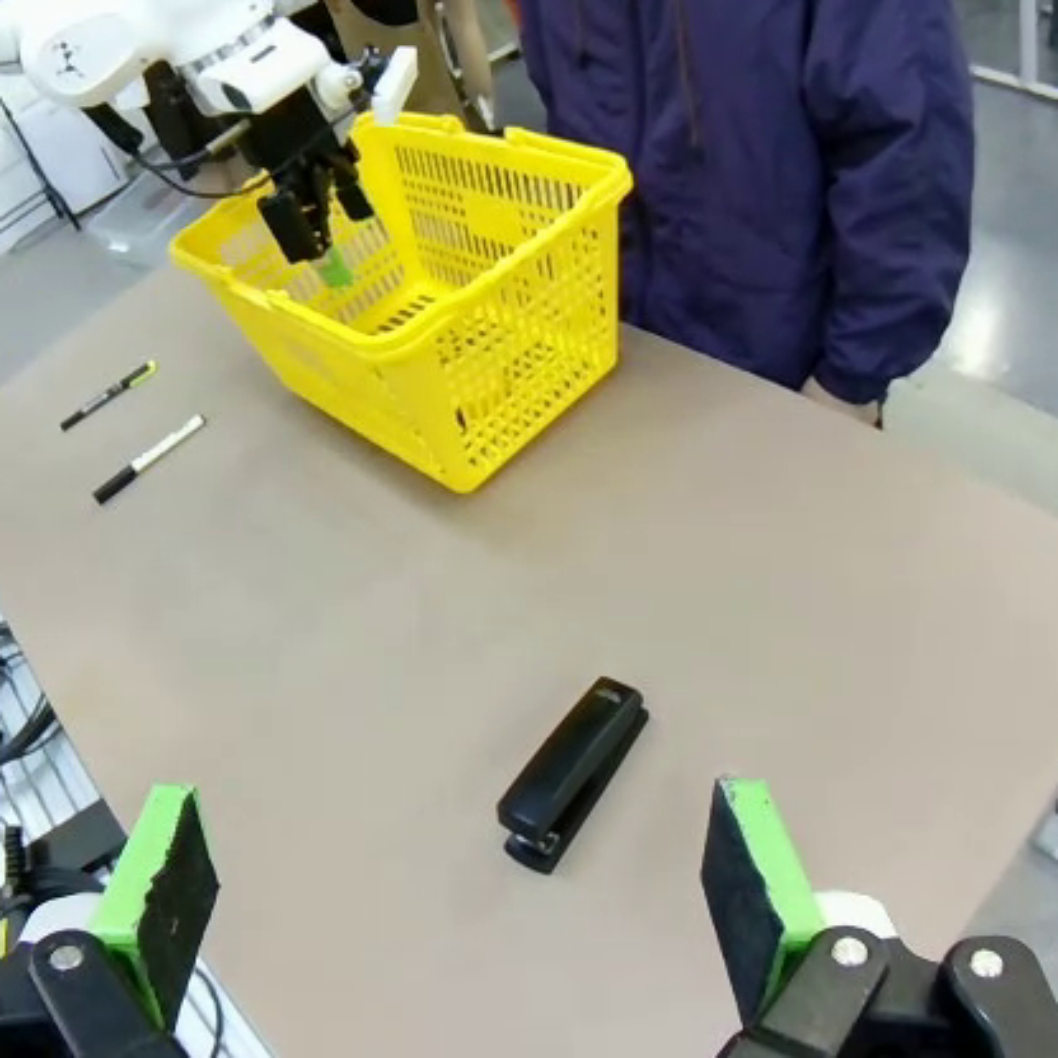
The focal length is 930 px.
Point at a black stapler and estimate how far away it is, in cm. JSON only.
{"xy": [542, 810], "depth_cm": 49.1}
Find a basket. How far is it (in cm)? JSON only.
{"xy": [459, 316], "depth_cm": 58.5}
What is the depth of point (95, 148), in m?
3.822
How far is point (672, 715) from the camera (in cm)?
55.2
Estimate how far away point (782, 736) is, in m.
0.519
